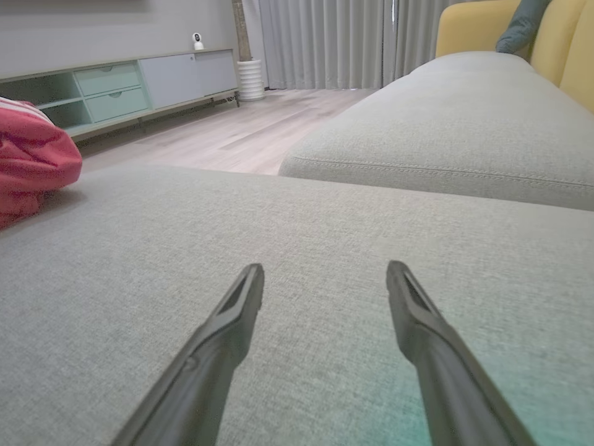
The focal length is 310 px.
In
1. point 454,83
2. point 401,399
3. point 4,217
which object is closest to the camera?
point 401,399

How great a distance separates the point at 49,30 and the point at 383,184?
2524 mm

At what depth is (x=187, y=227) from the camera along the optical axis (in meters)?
0.234

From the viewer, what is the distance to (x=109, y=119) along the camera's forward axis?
2.088 meters

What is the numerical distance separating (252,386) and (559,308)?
5.34 inches

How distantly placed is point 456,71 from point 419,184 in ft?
2.945

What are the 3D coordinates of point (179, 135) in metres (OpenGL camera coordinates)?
(-0.819, 0.606, -2.256)

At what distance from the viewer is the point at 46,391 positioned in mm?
123

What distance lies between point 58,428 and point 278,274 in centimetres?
10.8

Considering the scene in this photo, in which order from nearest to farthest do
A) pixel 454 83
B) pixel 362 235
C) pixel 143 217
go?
pixel 362 235, pixel 143 217, pixel 454 83

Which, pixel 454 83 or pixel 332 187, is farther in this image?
pixel 454 83

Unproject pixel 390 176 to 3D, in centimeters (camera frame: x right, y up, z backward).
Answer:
(13.6, 6.7, -44.3)

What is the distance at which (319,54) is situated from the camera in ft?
11.797

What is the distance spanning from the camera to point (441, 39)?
225.9 cm

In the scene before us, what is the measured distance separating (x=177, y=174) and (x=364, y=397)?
0.343 m

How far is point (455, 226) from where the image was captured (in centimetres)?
19.8

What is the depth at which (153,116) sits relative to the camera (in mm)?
2574

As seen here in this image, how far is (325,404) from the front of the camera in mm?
100

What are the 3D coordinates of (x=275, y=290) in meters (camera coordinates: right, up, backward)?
(-0.011, -0.035, -0.155)

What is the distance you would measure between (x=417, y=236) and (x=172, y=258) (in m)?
0.156

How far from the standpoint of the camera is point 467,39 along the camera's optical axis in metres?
2.114

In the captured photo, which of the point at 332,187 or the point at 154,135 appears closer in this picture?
the point at 332,187
